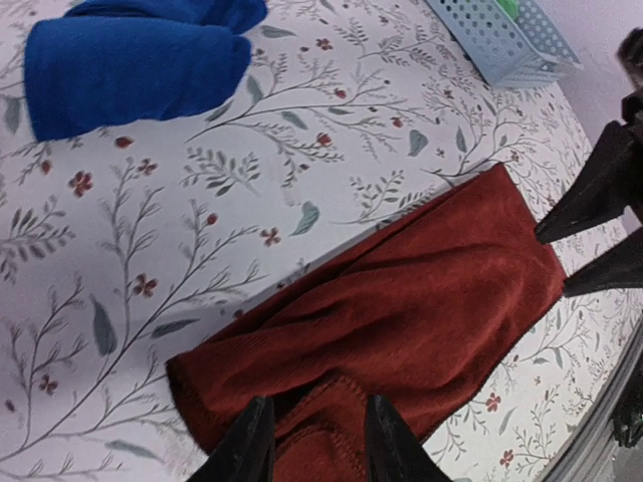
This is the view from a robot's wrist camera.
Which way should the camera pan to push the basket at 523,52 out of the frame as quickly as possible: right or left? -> left
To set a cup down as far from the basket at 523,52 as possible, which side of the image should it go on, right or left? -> left
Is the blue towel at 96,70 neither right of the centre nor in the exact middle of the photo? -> yes
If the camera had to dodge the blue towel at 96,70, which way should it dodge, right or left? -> right
